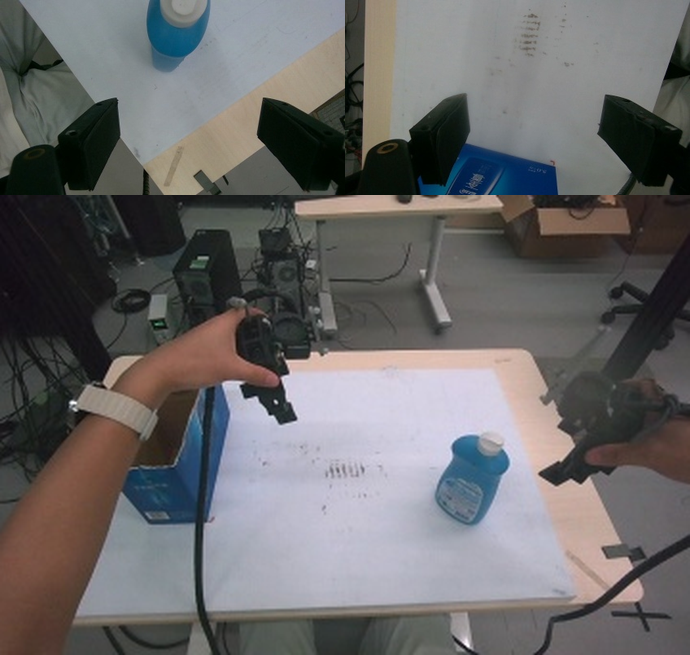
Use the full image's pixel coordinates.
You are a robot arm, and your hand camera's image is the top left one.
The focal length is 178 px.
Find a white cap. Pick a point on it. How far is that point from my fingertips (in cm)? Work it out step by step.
Where the fingertips would meet: pixel (186, 107), depth ~ 11.2 cm
White cap: pixel (184, 9), depth ~ 11.5 cm
Forward = object depth - fingertip depth = 11.5 - 11.2 = 0.3 cm
Right of the fingertips ~ -0.1 cm
Down from the fingertips ~ -6.3 cm
Distance = sqrt(forward**2 + right**2 + down**2) = sqrt(0.3**2 + (-0.1)**2 + (-6.3)**2) = 6.3 cm
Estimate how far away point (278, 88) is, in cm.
35.4
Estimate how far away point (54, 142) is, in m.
0.418
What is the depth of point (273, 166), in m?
1.097
